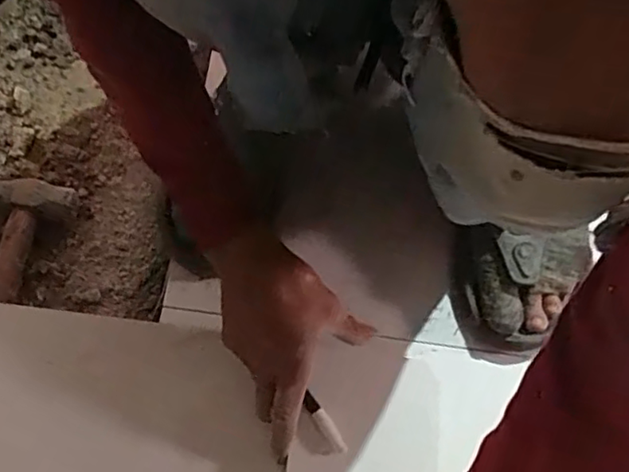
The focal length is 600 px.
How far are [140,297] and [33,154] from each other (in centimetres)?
21.3

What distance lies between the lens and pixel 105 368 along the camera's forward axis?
500 millimetres

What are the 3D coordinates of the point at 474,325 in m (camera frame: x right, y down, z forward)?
(0.136, 0.083, 0.554)

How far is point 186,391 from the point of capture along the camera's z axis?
1.634 ft

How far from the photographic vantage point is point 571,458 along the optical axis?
0.888ft

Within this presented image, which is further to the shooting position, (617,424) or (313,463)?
(313,463)

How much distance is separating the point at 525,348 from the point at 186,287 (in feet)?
0.97

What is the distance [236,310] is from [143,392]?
0.416 ft

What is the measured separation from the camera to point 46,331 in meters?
0.49

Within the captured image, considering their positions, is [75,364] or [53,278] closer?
[75,364]

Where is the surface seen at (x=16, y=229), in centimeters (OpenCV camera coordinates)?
(-29.9, -0.7, 56.1)

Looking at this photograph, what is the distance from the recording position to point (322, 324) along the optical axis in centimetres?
45.6

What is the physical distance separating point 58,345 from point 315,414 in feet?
0.77

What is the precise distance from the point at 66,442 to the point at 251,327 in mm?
201

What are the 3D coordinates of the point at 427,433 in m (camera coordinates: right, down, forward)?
(0.088, 0.160, 0.483)

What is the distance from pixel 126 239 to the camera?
0.60 m

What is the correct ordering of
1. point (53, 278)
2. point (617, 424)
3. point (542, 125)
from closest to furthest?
point (542, 125), point (617, 424), point (53, 278)

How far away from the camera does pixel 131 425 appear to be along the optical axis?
48.6cm

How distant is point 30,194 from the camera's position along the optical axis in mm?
577

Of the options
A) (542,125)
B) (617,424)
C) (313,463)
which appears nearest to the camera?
(542,125)

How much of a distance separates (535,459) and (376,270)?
33.0 centimetres

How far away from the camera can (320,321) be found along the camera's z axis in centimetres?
45.4

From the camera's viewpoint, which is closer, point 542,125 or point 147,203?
point 542,125
